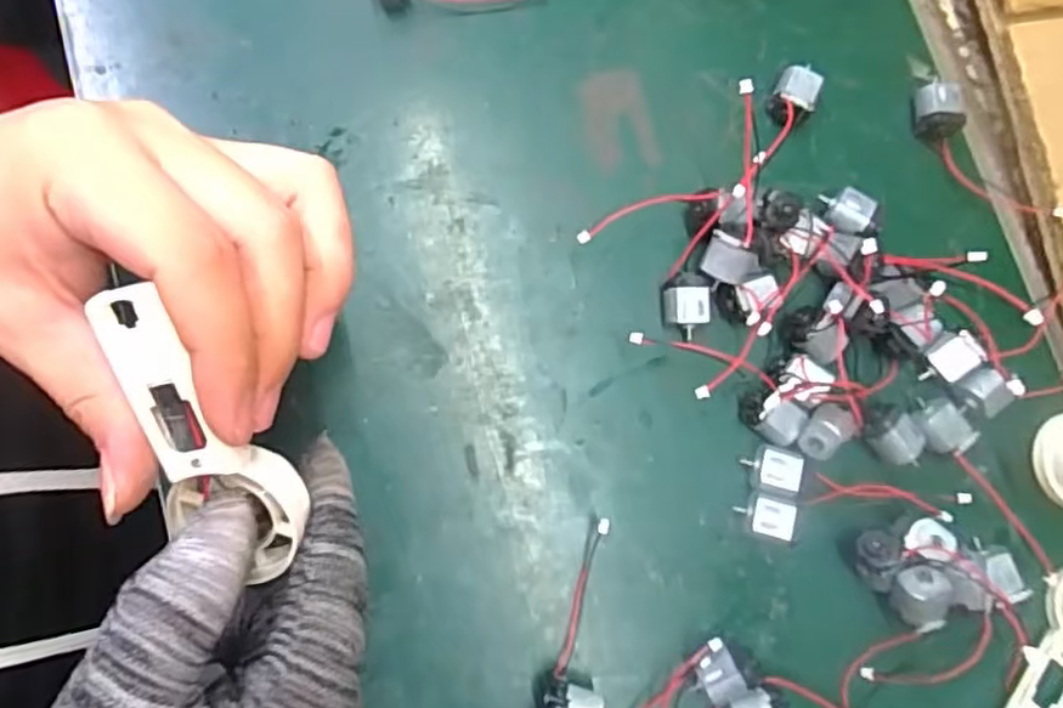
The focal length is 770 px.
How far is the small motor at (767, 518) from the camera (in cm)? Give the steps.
Edge pixels: (743, 511), (795, 525)
Physical size: about 2.3 cm
Size in the image = sqrt((795 - 743)^2 + (525 - 511)^2) = 54 px
Distance from the camera = focal length * physical size / size in the image = 770 * 2.3 / 54 = 32.8 cm
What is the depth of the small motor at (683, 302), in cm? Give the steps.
Edge pixels: (687, 272), (687, 339)
Physical size: about 3.0 cm
Size in the image = 339 - 272 = 67 px
Distance from the camera = focal length * physical size / size in the image = 770 * 3.0 / 67 = 34.5 cm
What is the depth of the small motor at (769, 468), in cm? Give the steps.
Edge pixels: (740, 463), (803, 479)
Physical size: about 2.8 cm
Size in the image = sqrt((803 - 740)^2 + (479 - 463)^2) = 65 px
Distance from the camera = focal length * physical size / size in the image = 770 * 2.8 / 65 = 33.2 cm
